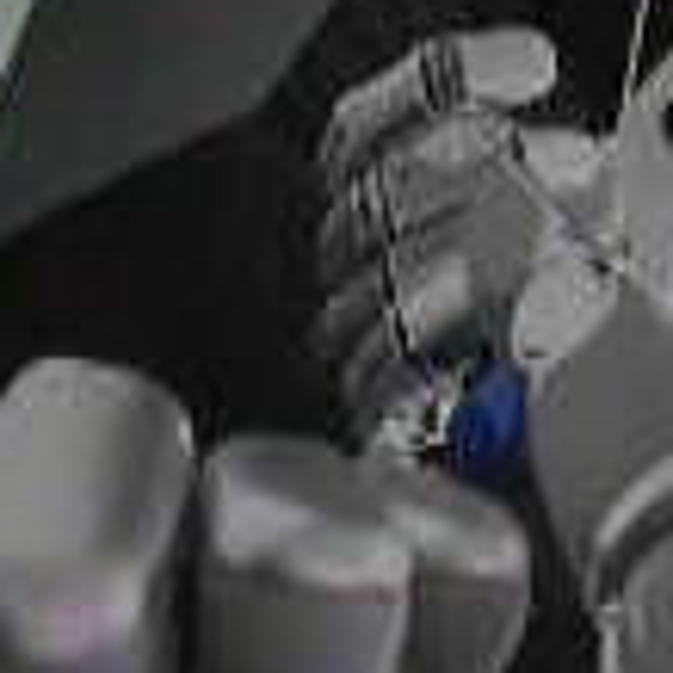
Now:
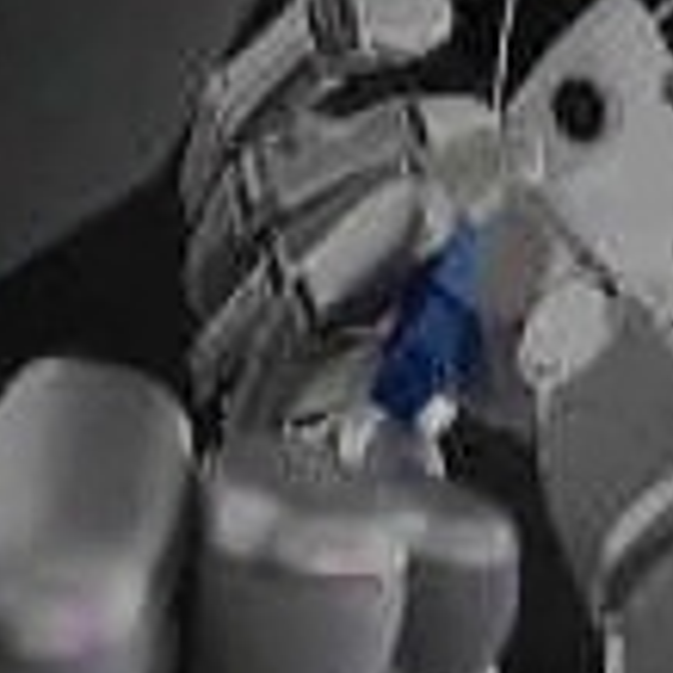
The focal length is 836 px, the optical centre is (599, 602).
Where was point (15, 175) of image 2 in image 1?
[137, 80]
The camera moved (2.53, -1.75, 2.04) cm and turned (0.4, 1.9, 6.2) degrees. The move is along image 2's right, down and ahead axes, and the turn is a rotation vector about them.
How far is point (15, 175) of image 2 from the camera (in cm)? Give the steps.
In image 1: (137, 80)
Lens distortion: too large to triangulate
Depth ≈ 42.1 cm
